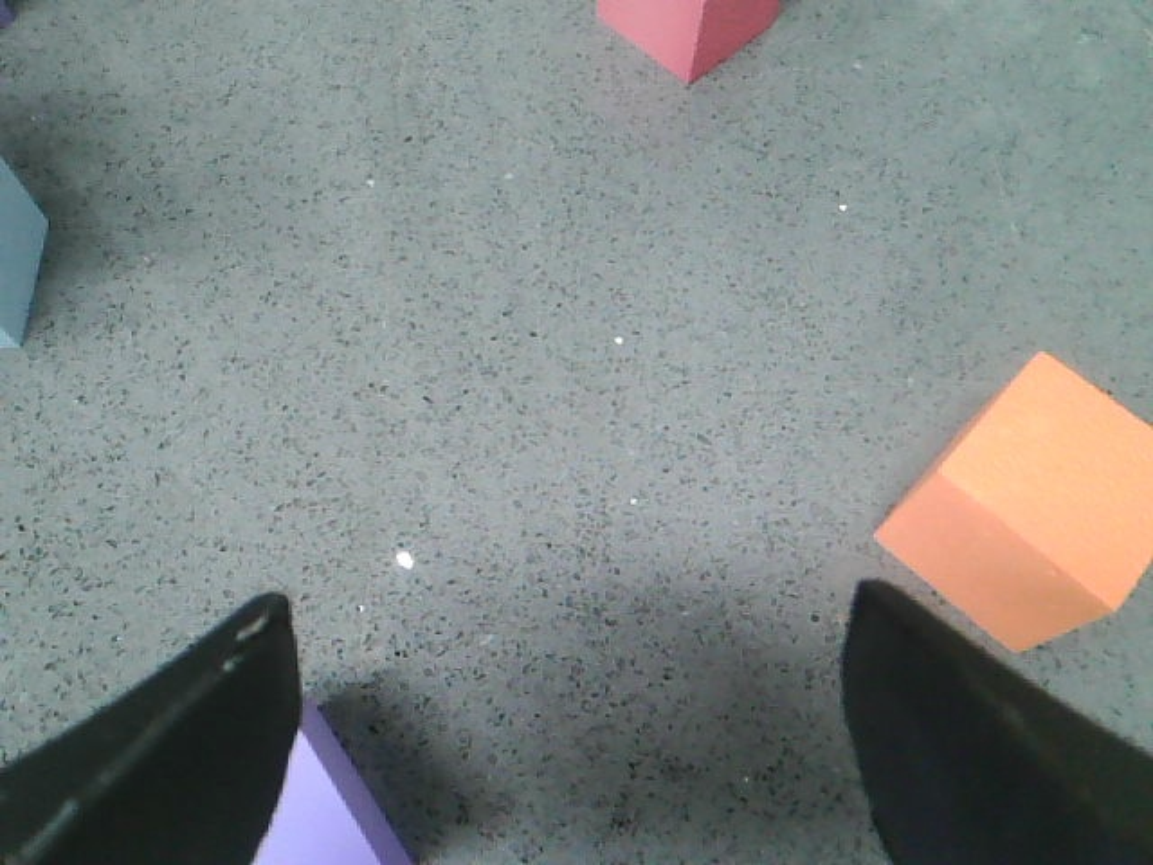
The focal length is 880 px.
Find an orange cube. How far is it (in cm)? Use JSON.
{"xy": [1027, 523], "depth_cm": 25.9}
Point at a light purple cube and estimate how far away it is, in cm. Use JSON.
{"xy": [326, 820], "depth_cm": 21.8}
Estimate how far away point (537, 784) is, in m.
0.279
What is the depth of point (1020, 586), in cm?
27.3
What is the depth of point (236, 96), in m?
0.402
